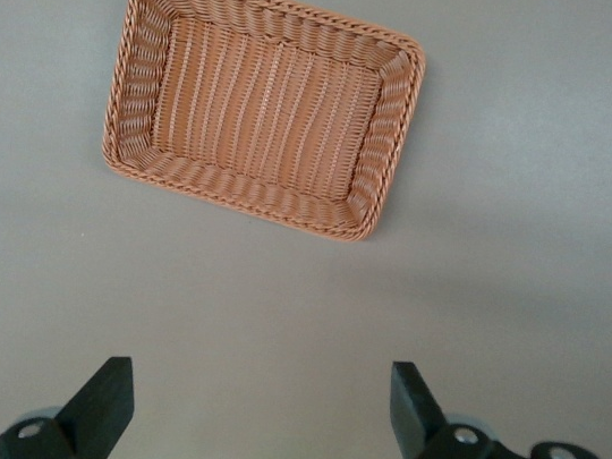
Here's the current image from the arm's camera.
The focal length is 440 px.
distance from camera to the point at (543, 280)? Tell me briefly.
Close to 60.0 cm.
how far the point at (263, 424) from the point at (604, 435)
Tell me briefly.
Looks like 48.9 cm.
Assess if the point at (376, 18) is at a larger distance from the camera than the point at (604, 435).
Nope.
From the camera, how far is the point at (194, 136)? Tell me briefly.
The point at (194, 136) sits about 56.8 cm away.
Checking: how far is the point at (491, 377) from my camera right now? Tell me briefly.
I'd estimate 63.0 cm.
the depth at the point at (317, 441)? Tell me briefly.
65.7 cm, roughly.
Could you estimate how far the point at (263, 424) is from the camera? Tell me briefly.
That's 65.3 cm.
